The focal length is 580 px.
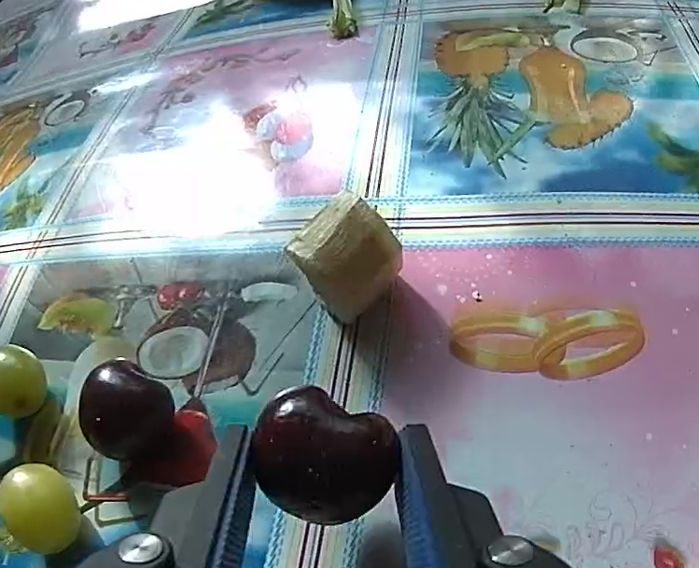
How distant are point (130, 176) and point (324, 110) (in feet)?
0.29

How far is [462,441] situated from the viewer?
137 millimetres

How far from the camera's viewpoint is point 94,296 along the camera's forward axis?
19.5 centimetres

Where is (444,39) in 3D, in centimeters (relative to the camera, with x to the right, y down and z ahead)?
(4.5, -11.3, 24.7)

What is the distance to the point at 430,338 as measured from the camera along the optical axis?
157 mm

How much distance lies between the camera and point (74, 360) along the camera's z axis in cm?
18.0

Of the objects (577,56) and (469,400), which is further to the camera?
(577,56)

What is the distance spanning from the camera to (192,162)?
22.8cm

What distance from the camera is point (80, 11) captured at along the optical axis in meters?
0.40

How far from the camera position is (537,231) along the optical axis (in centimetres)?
17.0

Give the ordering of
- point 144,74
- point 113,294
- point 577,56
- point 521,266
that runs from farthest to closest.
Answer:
point 144,74, point 577,56, point 113,294, point 521,266

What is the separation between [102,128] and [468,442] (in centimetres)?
23.9

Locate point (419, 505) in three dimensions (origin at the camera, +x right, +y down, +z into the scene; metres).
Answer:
(0.012, 0.037, 0.091)

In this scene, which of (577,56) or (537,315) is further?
(577,56)

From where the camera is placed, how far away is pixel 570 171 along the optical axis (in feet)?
0.60

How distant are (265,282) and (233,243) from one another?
0.02 metres

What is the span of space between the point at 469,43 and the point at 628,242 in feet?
0.42
